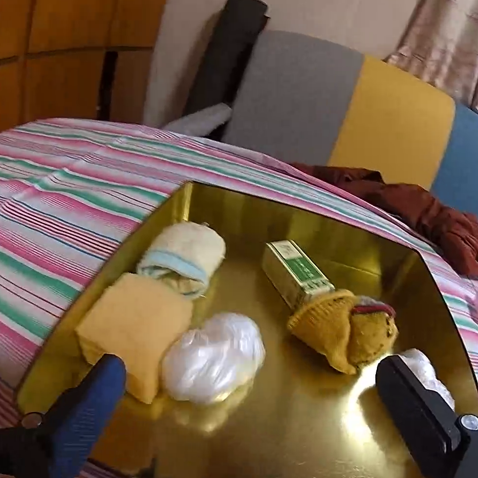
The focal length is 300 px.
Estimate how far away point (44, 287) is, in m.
0.212
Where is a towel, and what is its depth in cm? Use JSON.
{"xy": [187, 251], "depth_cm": 23.1}
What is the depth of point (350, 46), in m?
0.933
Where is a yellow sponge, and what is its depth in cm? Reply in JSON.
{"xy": [139, 315], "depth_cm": 17.4}
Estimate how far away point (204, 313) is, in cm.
24.0
